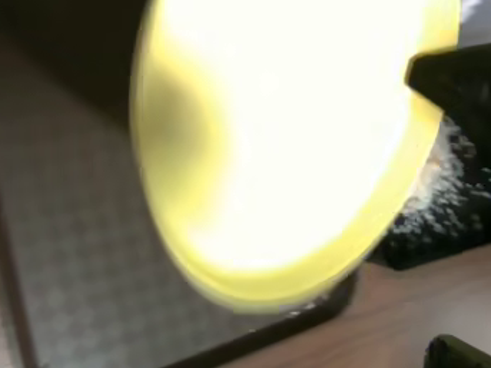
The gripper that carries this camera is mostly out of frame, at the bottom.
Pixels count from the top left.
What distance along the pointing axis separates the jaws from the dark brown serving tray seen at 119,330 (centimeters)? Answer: About 19.2 centimeters.
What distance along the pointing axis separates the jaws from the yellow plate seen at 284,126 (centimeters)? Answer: About 13.8 centimeters.
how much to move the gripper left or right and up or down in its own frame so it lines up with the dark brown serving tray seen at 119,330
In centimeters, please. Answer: Left by 5.2 centimeters, then down by 16.5 centimeters.
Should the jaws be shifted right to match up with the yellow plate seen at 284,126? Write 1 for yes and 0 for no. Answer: 1
